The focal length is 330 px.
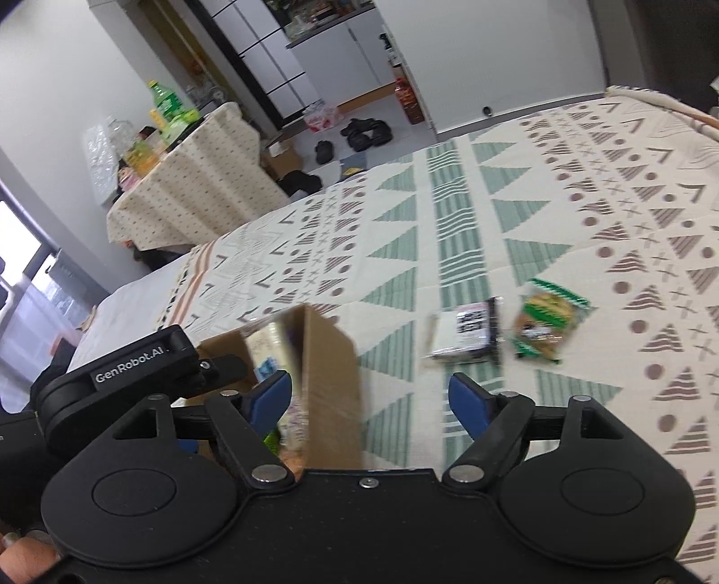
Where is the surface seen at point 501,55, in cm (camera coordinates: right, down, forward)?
(57.6, -103.9, 109.4)

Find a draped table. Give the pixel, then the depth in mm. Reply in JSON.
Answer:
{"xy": [189, 189], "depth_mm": 815}

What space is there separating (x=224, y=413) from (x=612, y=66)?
1756 millimetres

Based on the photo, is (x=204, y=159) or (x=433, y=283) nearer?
(x=433, y=283)

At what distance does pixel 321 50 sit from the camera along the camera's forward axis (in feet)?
6.789

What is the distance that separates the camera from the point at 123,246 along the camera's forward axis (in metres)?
1.437

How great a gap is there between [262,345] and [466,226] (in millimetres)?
282

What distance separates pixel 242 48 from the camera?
7.825 feet

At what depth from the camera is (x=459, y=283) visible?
0.357 metres

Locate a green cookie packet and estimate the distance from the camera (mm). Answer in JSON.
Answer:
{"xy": [546, 321], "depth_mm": 257}

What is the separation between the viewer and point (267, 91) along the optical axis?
2784 mm

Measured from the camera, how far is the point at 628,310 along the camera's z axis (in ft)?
0.783

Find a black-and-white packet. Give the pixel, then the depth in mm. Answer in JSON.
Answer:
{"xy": [468, 335], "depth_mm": 282}

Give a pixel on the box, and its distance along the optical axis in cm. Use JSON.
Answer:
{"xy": [333, 373], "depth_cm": 27.4}

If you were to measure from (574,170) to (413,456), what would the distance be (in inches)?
15.99

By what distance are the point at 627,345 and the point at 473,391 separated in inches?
8.65

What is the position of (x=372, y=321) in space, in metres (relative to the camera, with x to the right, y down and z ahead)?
(0.004, 0.030, 0.379)

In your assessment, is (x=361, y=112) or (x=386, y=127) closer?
(x=386, y=127)

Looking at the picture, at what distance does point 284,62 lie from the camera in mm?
2525

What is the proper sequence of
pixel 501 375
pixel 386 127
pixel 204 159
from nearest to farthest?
1. pixel 501 375
2. pixel 204 159
3. pixel 386 127

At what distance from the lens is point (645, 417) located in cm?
17.8
